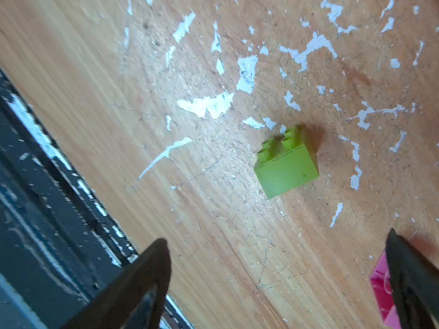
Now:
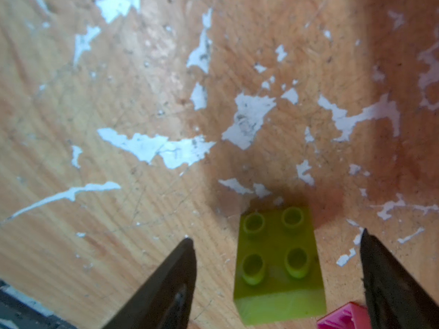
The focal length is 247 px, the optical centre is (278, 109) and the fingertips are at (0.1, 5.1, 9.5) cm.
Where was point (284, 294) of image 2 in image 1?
[282, 156]
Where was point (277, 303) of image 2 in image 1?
[279, 165]
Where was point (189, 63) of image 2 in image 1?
[212, 49]
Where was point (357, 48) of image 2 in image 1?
[286, 13]
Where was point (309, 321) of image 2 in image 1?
[360, 276]
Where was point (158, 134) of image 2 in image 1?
[205, 96]
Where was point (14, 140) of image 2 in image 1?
[142, 120]
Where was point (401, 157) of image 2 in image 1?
[347, 70]
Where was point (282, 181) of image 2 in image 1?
[279, 111]
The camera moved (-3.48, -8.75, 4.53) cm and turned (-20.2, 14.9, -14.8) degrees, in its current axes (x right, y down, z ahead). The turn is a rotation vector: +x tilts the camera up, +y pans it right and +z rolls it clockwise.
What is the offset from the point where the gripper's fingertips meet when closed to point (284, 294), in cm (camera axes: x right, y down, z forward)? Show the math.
Same point in image 1: (282, 156)
Lens distortion: small
With the camera's turn undone = (282, 156) rotated by (20.2, -14.9, 14.8) degrees = (216, 59)
Parallax in y = 59 - 294 = -235 px
Pixels from centre = 59 - 109 = -50 px
Depth = (focal length * move down - pixels from centre * move ahead) / parallax = (247 * (-8.75) - (-50) * 4.53) / (-235) = (-2161.25 - (-226.5)) / (-235) = -1934.75 / (-235) = 8.2 cm
Right of the camera: about 0.2 cm
Down from the camera: about 5.7 cm
From the fingertips = (right, down, depth) - fingertips = (0.2, 5.7, 8.2) - (0.1, 5.1, 9.5) = (0.1, 0.6, -1.3) cm
If I closed now, would that point be between the fingertips? yes
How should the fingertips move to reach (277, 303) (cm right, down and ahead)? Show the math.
Same point in image 1: (279, 165)
Lens distortion: small
With the camera's turn undone = (279, 165) rotated by (20.2, -14.9, 14.8) degrees = (210, 67)
Parallax in y = 67 - 303 = -236 px
Pixels from centre = 67 - 109 = -42 px
Depth = (focal length * move down - pixels from centre * move ahead) / parallax = (247 * (-8.75) - (-42) * 4.53) / (-236) = (-2161.25 - (-190.26)) / (-236) = -1970.99 / (-236) = 8.4 cm
Right of the camera: about -0.1 cm
Down from the camera: about 6.1 cm
From the fingertips = (right, down, depth) - fingertips = (-0.1, 6.1, 8.4) - (0.1, 5.1, 9.5) = (-0.2, 1.0, -1.1) cm
If I closed now, would that point be between the fingertips? yes
